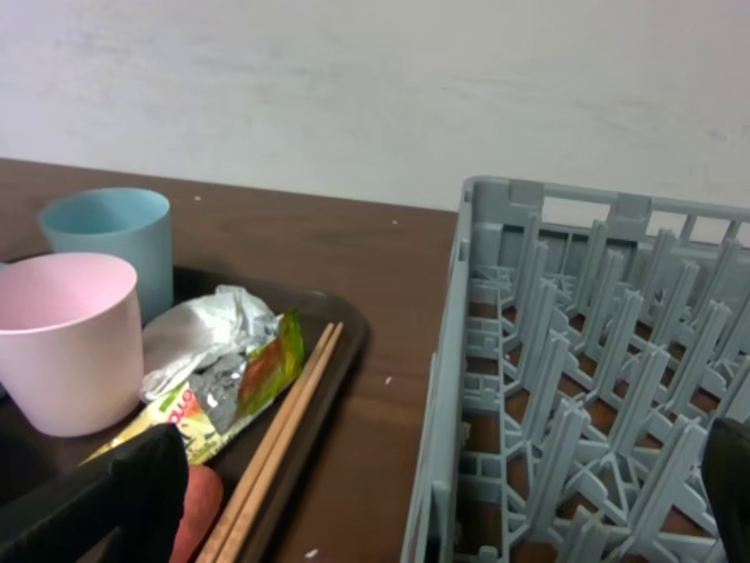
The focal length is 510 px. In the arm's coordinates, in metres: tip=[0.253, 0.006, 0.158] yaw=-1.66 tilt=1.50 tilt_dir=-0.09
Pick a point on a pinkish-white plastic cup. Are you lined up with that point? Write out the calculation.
Pinkish-white plastic cup: pixel (85, 329)
Where the gripper would land if lowered vertically: below the picture
Offset right in the picture: about -0.173 m
Offset up in the picture: about 0.136 m
Picture right, in the arm's axes = (cos(yaw), sin(yaw)) = (cos(-1.66), sin(-1.66)) = (-0.089, -0.996)
Picture up, in the arm's axes = (-sin(yaw), cos(yaw)) = (0.996, -0.089)
Move = offset right * picture right + offset up * picture up = -0.173 * (-0.089, -0.996) + 0.136 * (0.996, -0.089) = (0.151, 0.160) m
Target = tip + move = (0.253, 0.006) + (0.151, 0.160) = (0.404, 0.166) m
Length of the move = sqrt(0.151^2 + 0.160^2) = 0.220 m
Lined up (within 0.02 m)? 0.220 >= 0.02, so no
